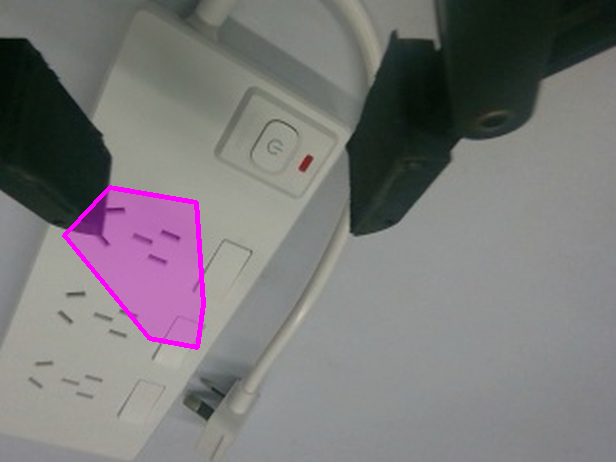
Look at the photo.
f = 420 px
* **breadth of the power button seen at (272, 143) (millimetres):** 13
